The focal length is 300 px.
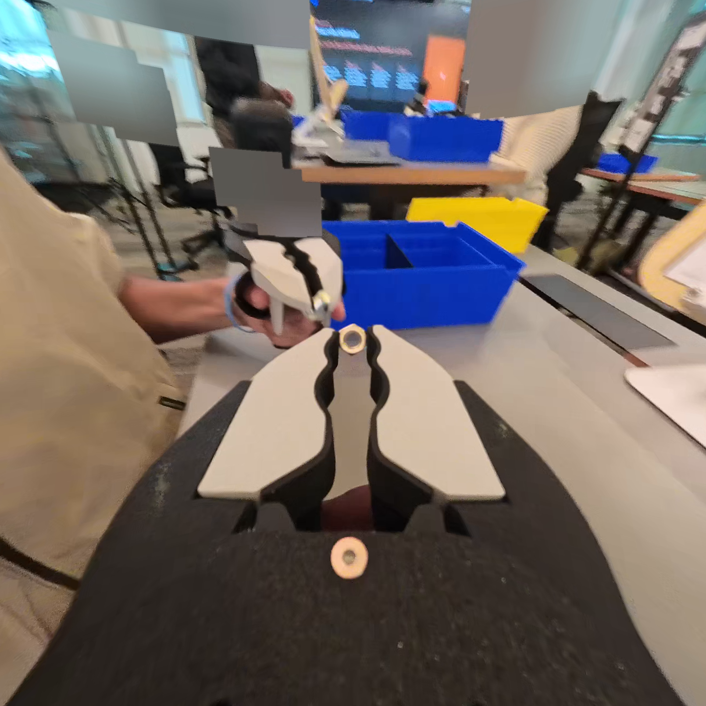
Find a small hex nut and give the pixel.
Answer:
(352, 338)

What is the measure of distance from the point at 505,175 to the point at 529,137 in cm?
38.5

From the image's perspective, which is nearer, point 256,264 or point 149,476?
point 149,476

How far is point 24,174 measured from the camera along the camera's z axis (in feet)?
10.479

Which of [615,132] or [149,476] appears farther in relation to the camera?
[615,132]

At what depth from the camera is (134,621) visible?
0.042 meters

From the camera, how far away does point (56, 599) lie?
0.209 m

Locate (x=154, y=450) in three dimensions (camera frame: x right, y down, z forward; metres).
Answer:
(-0.205, 0.101, 0.305)

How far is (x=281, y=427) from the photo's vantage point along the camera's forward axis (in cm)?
7.8

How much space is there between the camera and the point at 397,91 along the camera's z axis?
3.212 meters

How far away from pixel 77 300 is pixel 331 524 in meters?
0.299

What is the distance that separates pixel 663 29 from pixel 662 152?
5.168 ft

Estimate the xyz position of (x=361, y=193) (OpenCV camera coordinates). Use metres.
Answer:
(0.022, -0.416, 0.772)

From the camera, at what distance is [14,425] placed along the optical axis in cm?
20.6

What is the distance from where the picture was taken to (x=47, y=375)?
22.9 cm

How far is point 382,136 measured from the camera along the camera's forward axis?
1.442m

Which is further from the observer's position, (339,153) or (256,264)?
(339,153)

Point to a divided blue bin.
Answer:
(420, 282)

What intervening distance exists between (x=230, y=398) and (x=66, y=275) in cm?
29.4
